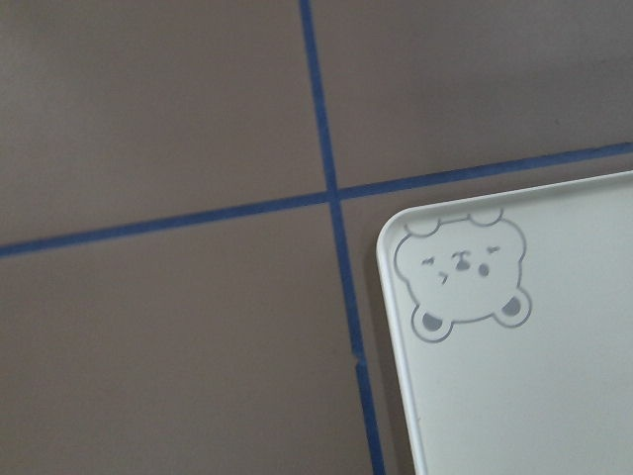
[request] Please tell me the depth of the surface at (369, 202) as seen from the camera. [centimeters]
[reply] 39.7 centimetres.
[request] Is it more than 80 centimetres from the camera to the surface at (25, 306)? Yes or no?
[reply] No.
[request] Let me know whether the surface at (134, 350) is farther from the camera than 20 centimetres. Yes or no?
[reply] Yes.
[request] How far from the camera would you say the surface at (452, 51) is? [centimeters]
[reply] 41.8 centimetres.
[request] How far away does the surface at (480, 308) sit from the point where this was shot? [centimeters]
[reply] 38.2 centimetres.
